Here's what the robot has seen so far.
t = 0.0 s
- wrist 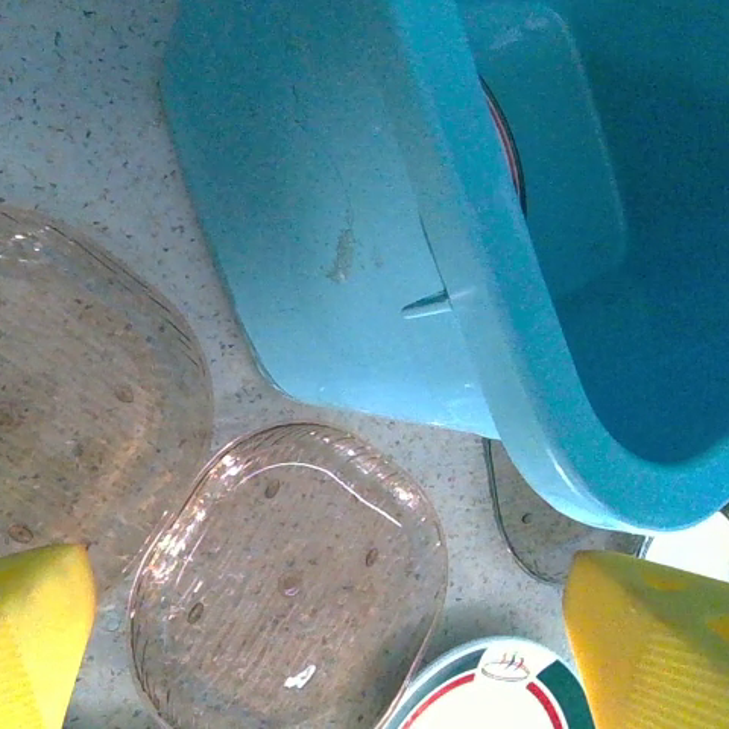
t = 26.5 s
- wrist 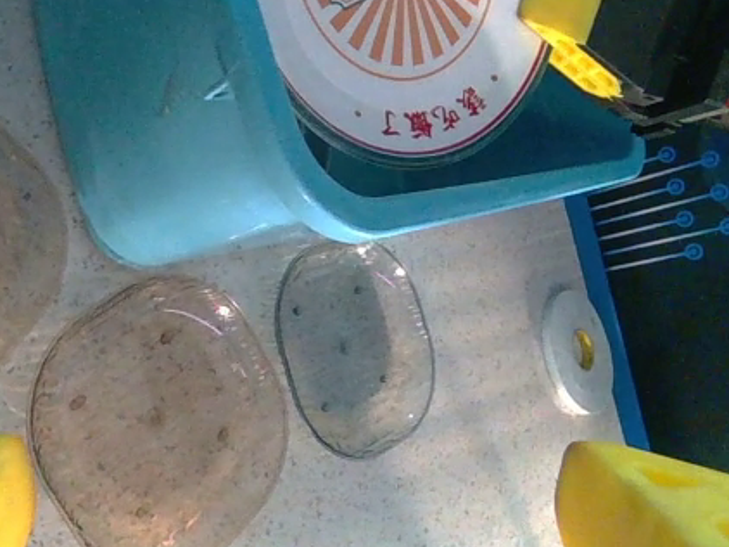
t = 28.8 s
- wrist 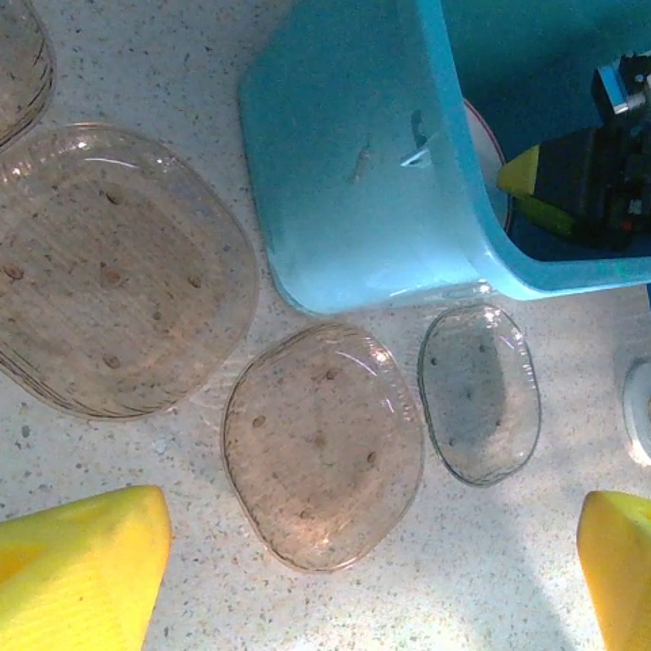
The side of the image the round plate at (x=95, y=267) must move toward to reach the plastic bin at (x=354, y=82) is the right.
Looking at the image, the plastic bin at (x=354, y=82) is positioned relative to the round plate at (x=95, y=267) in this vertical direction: up.
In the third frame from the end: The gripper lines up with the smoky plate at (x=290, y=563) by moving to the left.
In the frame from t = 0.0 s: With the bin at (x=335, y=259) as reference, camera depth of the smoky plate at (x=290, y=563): farther.
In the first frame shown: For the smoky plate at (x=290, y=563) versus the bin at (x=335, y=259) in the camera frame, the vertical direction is down.
